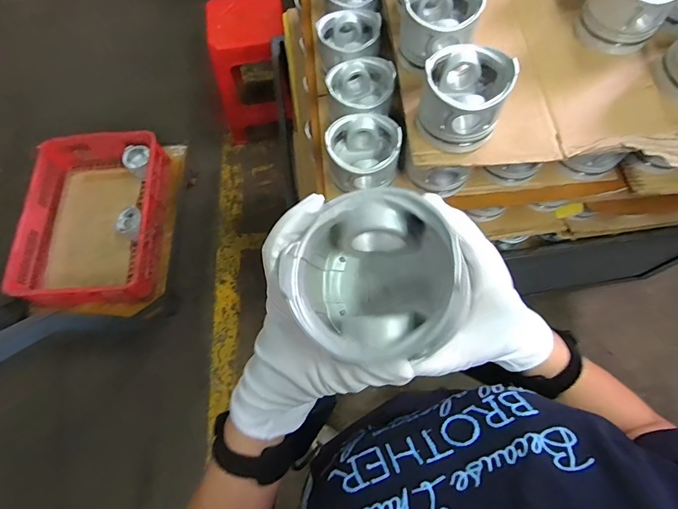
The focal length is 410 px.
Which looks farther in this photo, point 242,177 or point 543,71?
point 242,177

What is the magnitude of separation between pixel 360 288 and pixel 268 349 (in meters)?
0.08

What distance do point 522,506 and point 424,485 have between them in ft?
0.19

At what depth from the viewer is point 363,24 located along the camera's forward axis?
685 millimetres

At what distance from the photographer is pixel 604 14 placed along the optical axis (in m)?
0.55

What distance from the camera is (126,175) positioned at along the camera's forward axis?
5.362ft

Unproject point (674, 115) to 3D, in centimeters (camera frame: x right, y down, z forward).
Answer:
(45.7, -18.9, 55.2)

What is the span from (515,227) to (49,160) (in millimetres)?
1610

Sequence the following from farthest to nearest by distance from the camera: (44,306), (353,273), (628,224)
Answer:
(44,306)
(628,224)
(353,273)

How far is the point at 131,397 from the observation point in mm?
1878

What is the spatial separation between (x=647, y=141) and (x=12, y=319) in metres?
1.76

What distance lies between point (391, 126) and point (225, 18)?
117.3cm

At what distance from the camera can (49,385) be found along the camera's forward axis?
1600mm

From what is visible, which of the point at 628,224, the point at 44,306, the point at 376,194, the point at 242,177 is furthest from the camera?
the point at 242,177

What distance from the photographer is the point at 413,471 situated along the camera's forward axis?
10.49 inches

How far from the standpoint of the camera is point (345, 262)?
0.961 ft

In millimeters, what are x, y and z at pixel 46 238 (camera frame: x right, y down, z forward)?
(-1020, -56, 1412)

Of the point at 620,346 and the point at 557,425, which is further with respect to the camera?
the point at 620,346

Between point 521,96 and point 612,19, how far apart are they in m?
0.15

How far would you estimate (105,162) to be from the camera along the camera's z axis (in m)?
1.59

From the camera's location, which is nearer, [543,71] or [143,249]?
[543,71]

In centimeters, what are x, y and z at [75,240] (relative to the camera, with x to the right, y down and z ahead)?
(-96.8, -5.1, 148.6)

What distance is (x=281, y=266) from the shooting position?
247 mm
